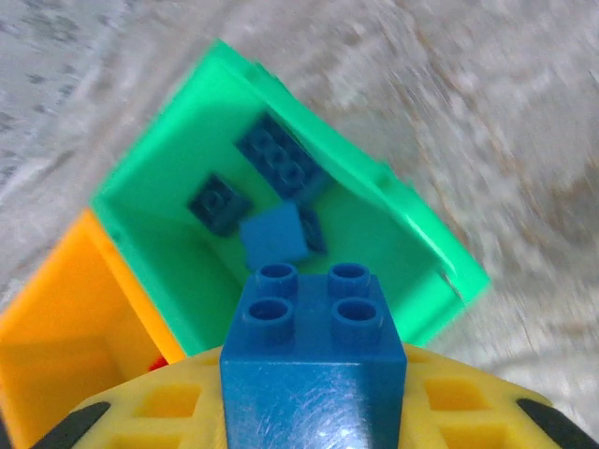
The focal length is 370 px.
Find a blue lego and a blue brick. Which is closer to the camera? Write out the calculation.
Blue lego: pixel (314, 362), depth ≈ 5.6 cm
Blue brick: pixel (219, 206), depth ≈ 23.9 cm
Comparison: 5.6 < 23.9
Answer: blue lego
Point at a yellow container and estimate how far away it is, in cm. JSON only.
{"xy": [76, 339], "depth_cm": 26.6}
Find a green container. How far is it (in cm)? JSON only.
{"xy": [377, 224], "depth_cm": 22.1}
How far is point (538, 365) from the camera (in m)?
0.181
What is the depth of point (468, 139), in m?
0.212
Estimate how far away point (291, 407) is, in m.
0.057
